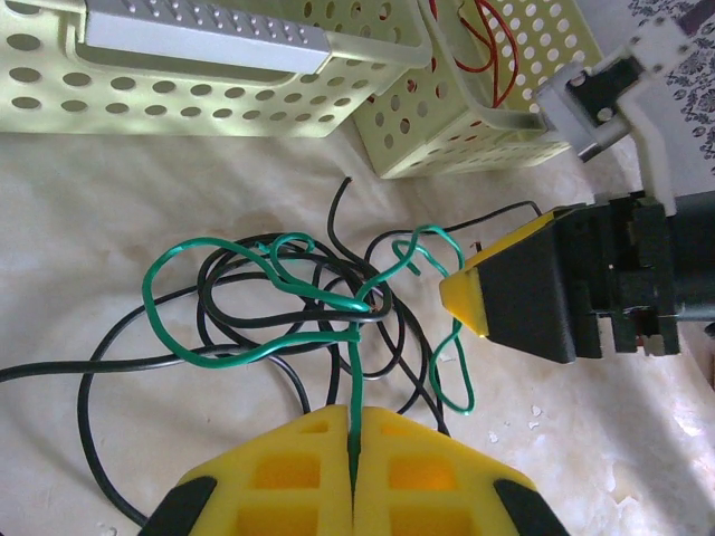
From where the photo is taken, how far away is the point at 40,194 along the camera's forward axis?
0.168m

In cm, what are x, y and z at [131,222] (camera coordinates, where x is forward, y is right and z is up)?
(18.3, -9.2, 2.0)

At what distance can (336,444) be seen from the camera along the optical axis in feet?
0.244

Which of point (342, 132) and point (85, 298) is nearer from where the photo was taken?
point (85, 298)

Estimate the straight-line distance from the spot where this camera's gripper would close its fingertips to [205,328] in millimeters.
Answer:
109

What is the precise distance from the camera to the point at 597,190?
0.450m

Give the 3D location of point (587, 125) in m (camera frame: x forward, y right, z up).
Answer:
(0.187, 0.102, 0.063)

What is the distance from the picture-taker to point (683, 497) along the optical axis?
1.125ft

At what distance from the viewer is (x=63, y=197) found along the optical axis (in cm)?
17.2

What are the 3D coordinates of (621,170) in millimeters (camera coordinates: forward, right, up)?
(507, 316, 118)

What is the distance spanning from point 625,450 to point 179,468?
1.041ft

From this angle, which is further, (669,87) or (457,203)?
(669,87)

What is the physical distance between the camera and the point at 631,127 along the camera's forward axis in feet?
0.585

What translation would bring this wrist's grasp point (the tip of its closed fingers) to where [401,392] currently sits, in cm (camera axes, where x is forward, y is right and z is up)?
(13.6, 2.6, -2.9)

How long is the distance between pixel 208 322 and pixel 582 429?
26.6 centimetres

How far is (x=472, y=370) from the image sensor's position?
0.263 m

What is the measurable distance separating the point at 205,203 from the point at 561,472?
26.7cm

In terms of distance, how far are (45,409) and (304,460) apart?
12.2cm

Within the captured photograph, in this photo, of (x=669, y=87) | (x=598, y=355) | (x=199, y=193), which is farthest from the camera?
(x=669, y=87)

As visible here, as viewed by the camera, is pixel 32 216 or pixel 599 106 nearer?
pixel 32 216

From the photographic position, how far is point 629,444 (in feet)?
1.074

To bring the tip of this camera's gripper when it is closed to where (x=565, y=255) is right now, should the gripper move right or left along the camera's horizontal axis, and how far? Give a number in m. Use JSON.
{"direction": "right", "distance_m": 0.089}

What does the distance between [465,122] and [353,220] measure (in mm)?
79

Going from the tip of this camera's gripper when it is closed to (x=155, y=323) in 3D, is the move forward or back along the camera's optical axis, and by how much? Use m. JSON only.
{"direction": "forward", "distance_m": 0.057}

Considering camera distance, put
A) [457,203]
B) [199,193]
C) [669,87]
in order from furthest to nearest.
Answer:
[669,87], [457,203], [199,193]

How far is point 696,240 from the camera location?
0.169 m

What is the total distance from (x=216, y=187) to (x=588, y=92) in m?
0.171
